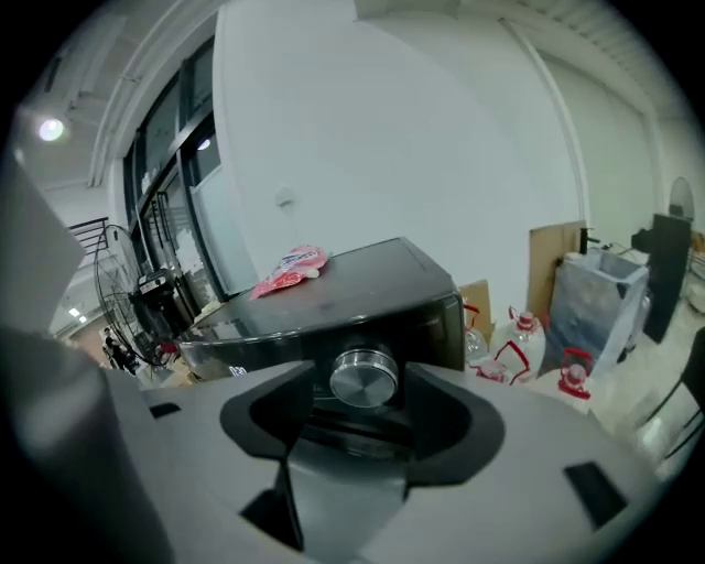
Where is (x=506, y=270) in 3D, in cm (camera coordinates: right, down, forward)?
(86.6, -6.7, 76.2)

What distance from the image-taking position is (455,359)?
0.453 feet

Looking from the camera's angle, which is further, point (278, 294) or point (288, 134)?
point (288, 134)

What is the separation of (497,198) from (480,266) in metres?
0.369

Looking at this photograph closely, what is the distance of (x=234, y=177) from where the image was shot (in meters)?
0.810

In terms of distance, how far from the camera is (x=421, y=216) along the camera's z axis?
0.755m

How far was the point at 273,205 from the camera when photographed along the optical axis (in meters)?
0.852

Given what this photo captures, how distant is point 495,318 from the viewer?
86.9 centimetres

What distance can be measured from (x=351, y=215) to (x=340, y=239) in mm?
139

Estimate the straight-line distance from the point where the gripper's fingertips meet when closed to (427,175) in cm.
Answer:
87.8

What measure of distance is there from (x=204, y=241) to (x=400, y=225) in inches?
74.54

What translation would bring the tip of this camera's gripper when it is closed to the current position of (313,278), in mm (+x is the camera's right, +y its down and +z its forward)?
(-85, -61, 249)

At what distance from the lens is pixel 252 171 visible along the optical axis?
79.3cm

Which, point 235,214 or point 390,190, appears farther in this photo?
point 235,214

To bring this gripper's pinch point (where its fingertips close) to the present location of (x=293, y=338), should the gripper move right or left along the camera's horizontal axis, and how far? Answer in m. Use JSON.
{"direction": "left", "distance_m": 0.044}

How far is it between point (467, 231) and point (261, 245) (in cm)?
117.7

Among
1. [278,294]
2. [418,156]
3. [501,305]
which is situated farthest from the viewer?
[501,305]

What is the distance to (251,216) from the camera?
2.930 ft

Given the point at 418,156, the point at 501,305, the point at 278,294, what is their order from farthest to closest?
1. the point at 501,305
2. the point at 418,156
3. the point at 278,294

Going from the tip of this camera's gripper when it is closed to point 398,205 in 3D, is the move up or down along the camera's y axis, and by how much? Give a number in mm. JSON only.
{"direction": "up", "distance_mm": 427}

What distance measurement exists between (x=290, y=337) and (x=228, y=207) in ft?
5.659

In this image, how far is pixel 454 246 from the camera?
0.774 metres

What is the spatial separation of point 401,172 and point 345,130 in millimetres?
357

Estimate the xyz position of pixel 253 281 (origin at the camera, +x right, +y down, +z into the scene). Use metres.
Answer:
(-0.972, -0.006, 1.450)

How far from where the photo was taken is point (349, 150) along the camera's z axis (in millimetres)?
694

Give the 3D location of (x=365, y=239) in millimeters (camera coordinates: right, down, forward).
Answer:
(50, -219, 841)

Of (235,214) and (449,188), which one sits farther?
(235,214)
